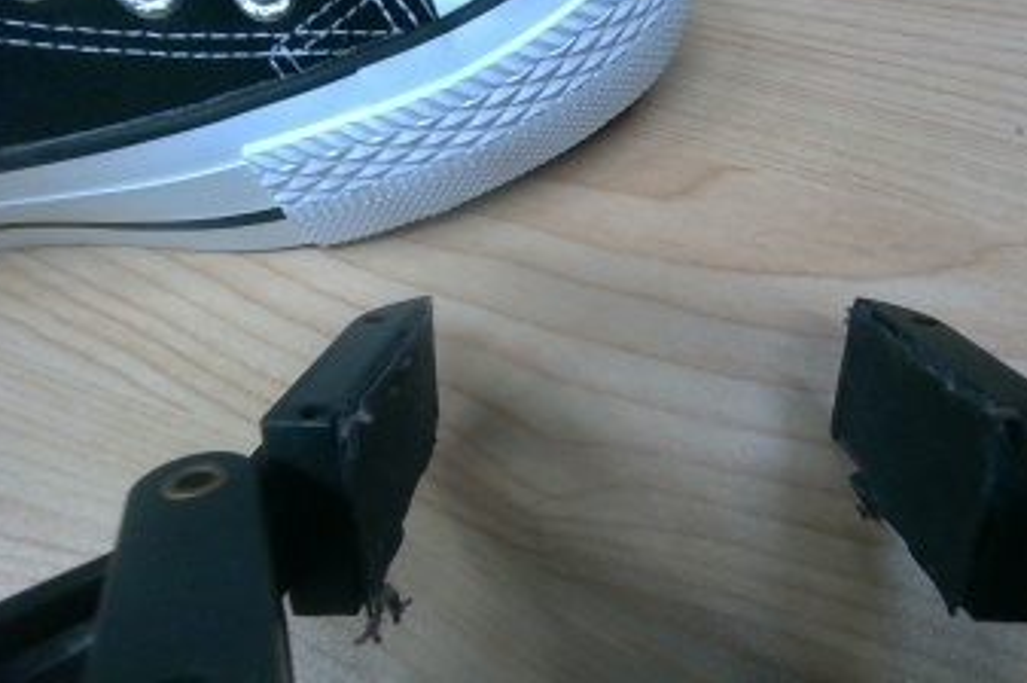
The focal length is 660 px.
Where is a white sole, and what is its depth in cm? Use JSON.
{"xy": [355, 157], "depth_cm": 11.0}
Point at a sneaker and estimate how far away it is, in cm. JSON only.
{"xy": [193, 99], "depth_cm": 10.6}
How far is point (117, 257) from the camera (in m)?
0.136
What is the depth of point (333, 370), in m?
0.075
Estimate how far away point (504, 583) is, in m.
0.099
